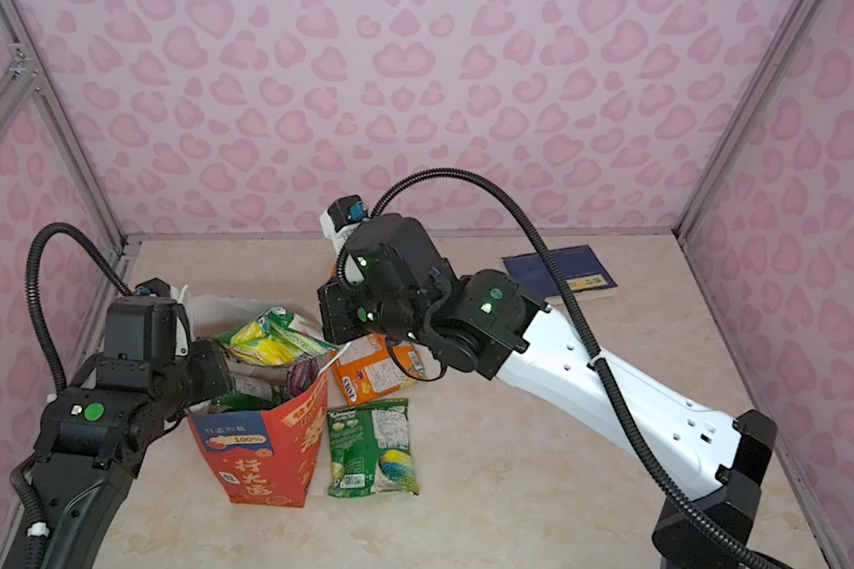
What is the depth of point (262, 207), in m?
1.207
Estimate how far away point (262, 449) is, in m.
0.735
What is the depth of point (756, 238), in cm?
106.1
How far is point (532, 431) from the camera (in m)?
0.955
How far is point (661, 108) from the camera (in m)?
1.054
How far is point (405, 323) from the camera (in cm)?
54.4
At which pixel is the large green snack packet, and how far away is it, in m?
(370, 443), 0.900 m
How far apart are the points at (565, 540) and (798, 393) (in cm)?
47.6
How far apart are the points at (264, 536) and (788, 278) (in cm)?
93.6
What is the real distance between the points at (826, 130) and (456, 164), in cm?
57.6
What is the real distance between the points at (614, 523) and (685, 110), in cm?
71.3
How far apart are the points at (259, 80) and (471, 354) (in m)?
0.710
